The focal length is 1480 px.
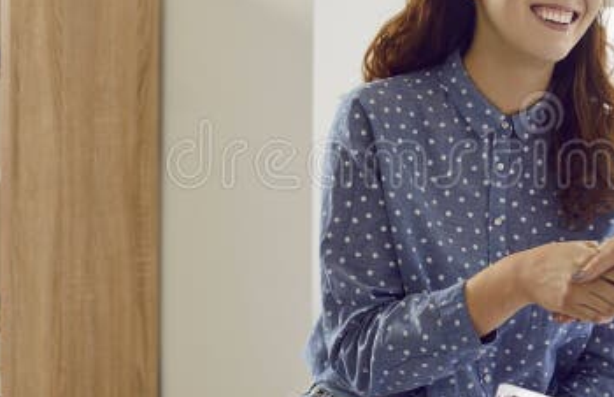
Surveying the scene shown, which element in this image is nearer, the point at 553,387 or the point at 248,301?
the point at 553,387

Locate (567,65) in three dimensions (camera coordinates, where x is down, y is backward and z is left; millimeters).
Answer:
(-180, -1989, -354)

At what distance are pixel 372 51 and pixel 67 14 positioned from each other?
67cm

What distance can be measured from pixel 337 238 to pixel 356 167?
9 centimetres

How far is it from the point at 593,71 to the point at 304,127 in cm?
60

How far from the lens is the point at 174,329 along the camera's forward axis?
2669 millimetres

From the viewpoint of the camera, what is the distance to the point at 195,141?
8.54 feet

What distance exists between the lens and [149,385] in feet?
8.78

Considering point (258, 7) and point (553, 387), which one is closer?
point (553, 387)

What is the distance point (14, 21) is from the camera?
2.44 m

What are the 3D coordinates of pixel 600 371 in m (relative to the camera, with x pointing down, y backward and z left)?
(0.23, -1.92, -0.38)

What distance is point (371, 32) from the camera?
2508 millimetres

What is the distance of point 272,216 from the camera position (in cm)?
250

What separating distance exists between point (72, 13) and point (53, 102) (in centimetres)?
15

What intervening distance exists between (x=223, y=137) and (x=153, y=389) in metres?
0.48

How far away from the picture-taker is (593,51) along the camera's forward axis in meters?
1.98

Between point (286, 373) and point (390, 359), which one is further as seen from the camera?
point (286, 373)

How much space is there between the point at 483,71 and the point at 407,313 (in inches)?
15.1

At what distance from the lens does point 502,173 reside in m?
1.90

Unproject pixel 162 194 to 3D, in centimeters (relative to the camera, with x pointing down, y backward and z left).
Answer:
(-1, -267, 26)

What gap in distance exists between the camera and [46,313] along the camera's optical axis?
8.26 feet
